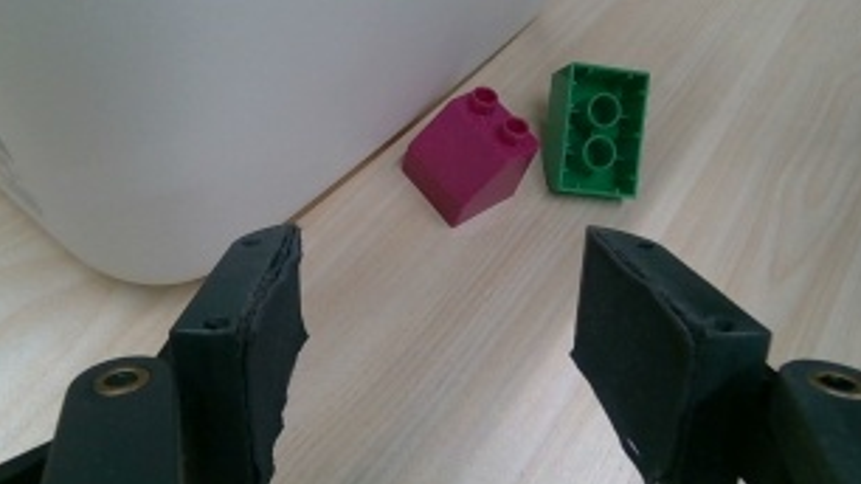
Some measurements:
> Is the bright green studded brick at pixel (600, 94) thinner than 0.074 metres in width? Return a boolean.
true
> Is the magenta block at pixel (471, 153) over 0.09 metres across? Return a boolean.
false
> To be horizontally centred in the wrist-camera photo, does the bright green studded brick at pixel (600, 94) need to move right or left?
left
